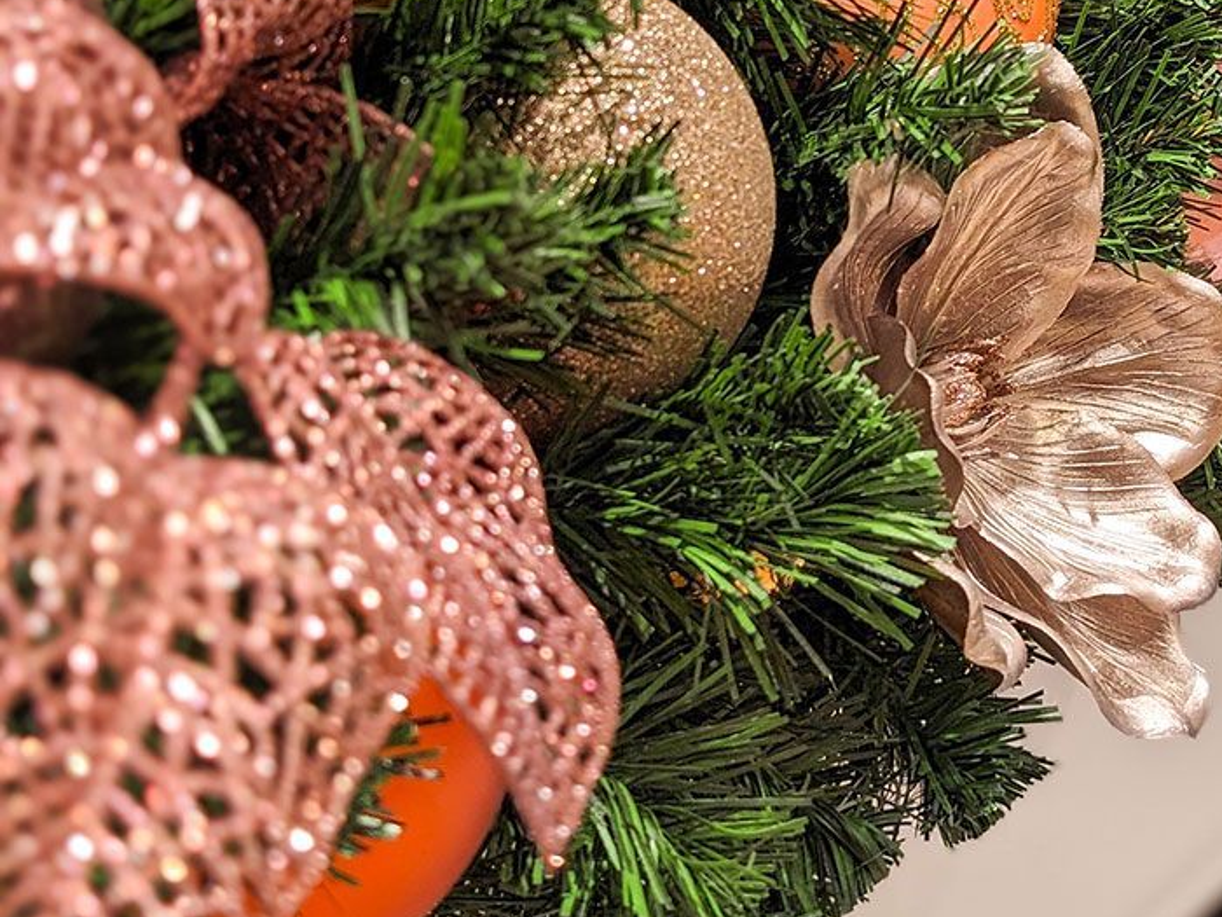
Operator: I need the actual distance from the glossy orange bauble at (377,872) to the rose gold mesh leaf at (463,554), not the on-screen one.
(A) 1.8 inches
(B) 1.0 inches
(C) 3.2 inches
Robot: (C)
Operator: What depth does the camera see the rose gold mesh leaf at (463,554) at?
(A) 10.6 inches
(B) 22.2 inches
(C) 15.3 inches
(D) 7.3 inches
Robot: (B)
